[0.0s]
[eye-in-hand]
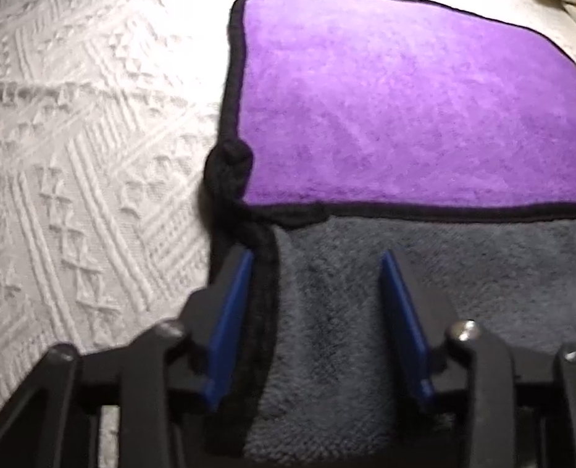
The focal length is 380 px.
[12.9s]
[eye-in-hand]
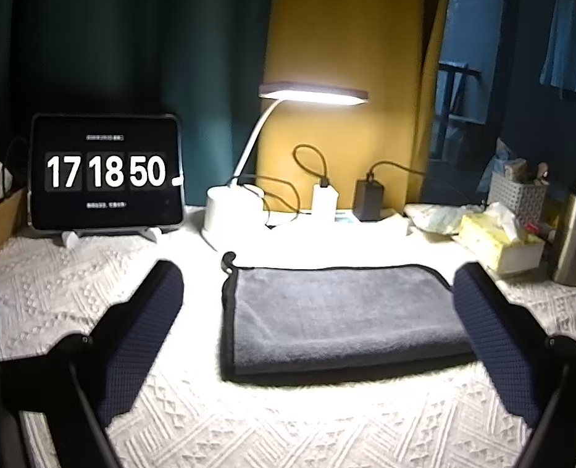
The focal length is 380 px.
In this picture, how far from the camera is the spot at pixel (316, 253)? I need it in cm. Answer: 60.1 cm
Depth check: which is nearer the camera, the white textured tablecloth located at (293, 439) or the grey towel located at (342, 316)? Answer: the white textured tablecloth
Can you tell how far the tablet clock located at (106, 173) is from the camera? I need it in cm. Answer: 54.1 cm
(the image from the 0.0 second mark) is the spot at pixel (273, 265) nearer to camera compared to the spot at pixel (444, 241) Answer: yes
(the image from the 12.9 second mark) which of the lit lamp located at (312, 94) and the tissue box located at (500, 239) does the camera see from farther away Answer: the tissue box
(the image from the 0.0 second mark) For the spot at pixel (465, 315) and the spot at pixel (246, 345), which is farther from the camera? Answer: the spot at pixel (465, 315)
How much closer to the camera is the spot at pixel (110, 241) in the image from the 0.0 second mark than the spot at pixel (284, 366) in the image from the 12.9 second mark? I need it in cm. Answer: 21.7 cm
